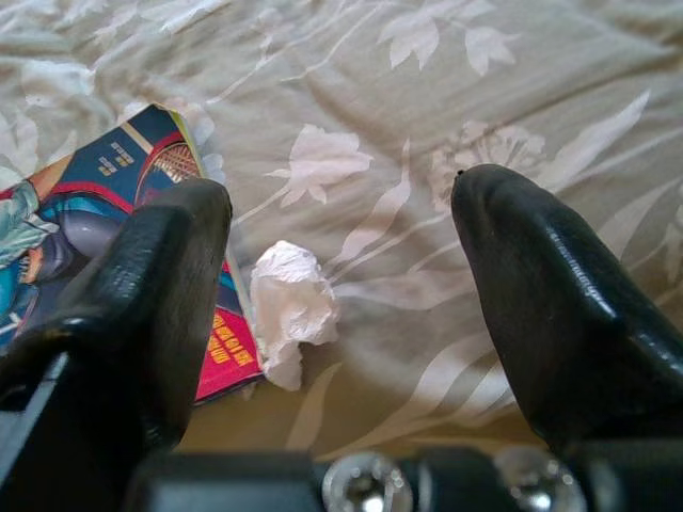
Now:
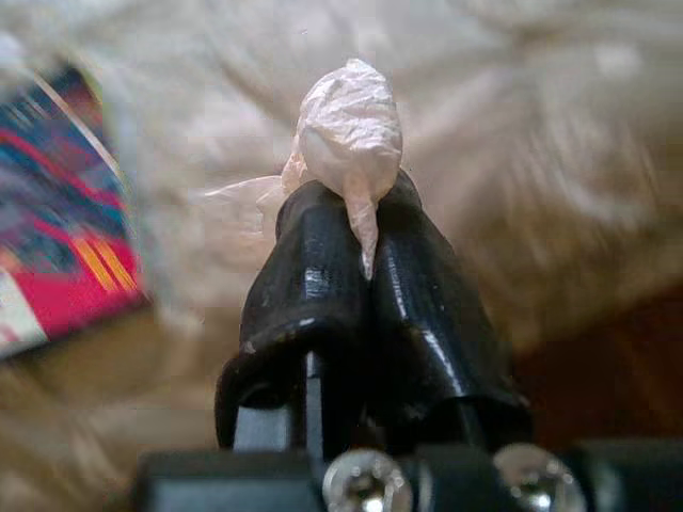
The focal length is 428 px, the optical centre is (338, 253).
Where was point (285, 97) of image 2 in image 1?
[390, 128]
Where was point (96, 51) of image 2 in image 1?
[174, 81]
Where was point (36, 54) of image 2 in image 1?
[112, 87]
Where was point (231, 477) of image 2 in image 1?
on the gripper
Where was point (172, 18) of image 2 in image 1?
[252, 38]
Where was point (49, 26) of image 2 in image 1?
[122, 54]
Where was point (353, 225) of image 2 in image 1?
moved
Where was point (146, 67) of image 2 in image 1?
[230, 98]
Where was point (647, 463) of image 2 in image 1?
on the gripper
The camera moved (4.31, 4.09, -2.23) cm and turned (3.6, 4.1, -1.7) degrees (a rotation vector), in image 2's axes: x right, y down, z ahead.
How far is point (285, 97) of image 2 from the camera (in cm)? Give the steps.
In image 1: (390, 128)
Lens distortion: small
With the camera's turn undone = (390, 128) rotated by (-3.6, -4.1, 1.7) degrees = (362, 158)
Shift in x = 362 - 285 = 77 px
Pixels from centre = 362 - 338 = 24 px
Depth = (focal length * move right - pixels from centre * move ahead) / shift = (428 * 4.31 - 24 * (-2.23)) / 77 = (1844.68 - (-53.52)) / 77 = 1898.2 / 77 = 24.7 cm
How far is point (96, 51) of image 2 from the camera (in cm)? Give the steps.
In image 1: (174, 81)
Lens distortion: small
With the camera's turn undone = (174, 81) rotated by (-3.6, -4.1, 1.7) degrees = (147, 102)
Shift in x = 147 - 96 = 51 px
Pixels from centre = 147 - 338 = -191 px
Depth = (focal length * move right - pixels from centre * move ahead) / shift = (428 * 4.31 - (-191) * (-2.23)) / 51 = (1844.68 - 425.93) / 51 = 1418.75 / 51 = 27.8 cm
